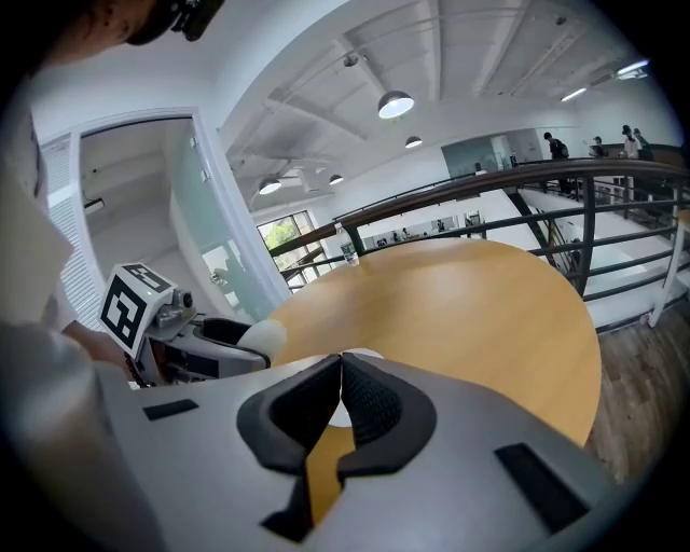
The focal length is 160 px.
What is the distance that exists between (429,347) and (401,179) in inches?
266.21

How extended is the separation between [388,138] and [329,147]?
88.12 inches

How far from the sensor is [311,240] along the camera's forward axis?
112.9cm

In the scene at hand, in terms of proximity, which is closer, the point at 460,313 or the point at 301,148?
the point at 460,313

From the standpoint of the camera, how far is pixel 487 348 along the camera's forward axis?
0.667ft

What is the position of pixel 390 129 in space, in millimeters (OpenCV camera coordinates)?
(1676, -5061, 4683)

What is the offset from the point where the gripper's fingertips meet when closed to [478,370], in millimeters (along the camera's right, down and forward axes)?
(212, 101, 77)

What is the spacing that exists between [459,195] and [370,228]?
5.59 metres

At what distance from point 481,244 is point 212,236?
6.151 ft

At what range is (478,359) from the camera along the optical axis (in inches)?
7.79

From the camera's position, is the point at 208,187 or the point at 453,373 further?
the point at 208,187

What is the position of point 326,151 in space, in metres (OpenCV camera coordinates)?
(-0.627, -4.075, 4.857)

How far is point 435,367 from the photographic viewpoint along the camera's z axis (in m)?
0.23

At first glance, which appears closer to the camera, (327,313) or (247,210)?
(327,313)

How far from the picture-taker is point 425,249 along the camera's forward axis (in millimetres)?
667

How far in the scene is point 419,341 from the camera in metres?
0.29

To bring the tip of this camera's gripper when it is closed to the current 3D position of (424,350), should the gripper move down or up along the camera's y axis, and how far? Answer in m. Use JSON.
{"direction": "down", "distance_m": 0.096}

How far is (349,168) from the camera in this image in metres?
5.95

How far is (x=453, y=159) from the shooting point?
452.7 centimetres

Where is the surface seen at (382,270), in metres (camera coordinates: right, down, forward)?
(0.155, 0.001, 0.655)

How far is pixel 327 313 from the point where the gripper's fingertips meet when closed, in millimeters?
429

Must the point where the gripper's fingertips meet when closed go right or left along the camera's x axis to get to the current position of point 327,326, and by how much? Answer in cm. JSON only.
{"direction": "left", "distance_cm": 4.3}

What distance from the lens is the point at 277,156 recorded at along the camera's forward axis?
385.1 centimetres

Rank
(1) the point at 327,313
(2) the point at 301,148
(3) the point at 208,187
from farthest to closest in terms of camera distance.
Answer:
1. (2) the point at 301,148
2. (3) the point at 208,187
3. (1) the point at 327,313

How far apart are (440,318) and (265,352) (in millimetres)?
332

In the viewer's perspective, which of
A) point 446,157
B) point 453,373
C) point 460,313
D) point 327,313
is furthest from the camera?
point 446,157

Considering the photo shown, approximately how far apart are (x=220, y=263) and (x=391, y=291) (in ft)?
5.36
